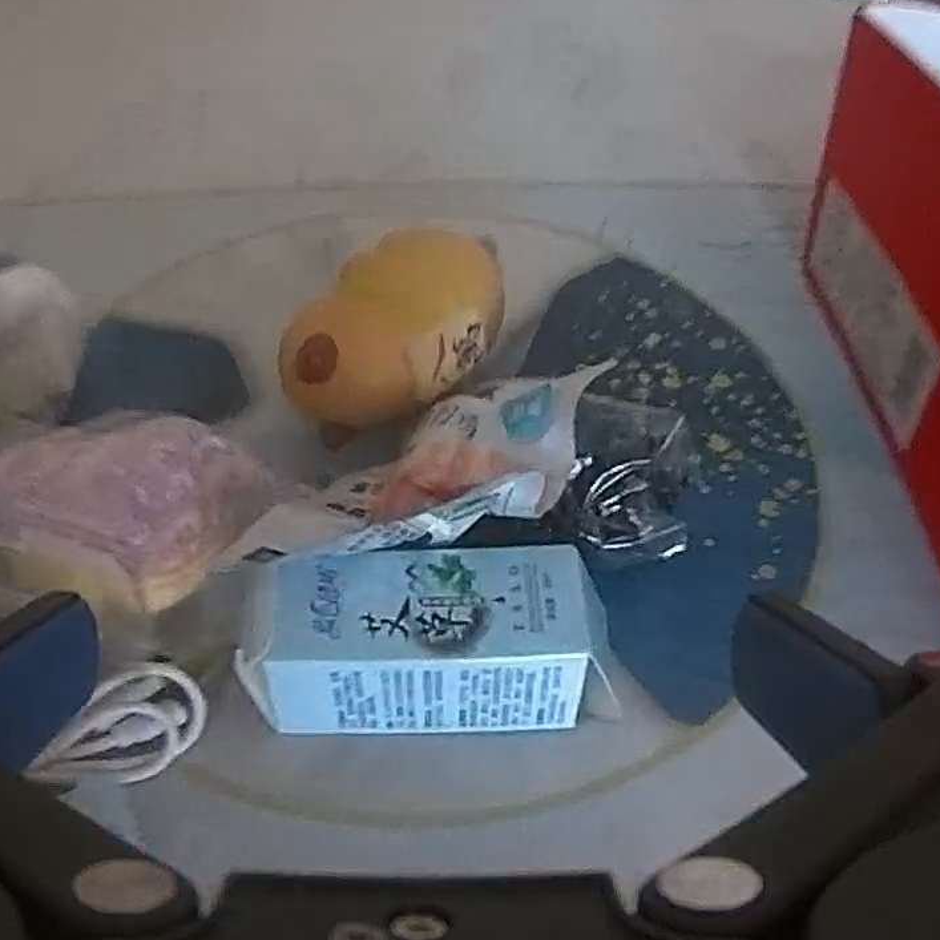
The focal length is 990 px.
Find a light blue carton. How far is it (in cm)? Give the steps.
Position in the image: (431, 640)
Endpoints: (238, 647), (604, 636)
Size in the image = sqrt((604 - 238)^2 + (647 - 636)^2) = 366 px
Real size: about 7.8 cm
Depth = focal length * real size / size in the image = 990 * 7.8 / 366 = 21.1 cm
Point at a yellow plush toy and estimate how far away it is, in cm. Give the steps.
Position in the image: (410, 317)
Endpoints: (339, 274), (452, 387)
Size in the image = sqrt((452 - 339)^2 + (387 - 274)^2) = 160 px
Real size: about 4.5 cm
Depth = focal length * real size / size in the image = 990 * 4.5 / 160 = 27.8 cm
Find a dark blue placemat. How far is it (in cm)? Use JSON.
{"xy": [682, 358], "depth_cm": 31.8}
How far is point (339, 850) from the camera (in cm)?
19.4
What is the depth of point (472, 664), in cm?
19.7
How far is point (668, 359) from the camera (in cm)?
31.8
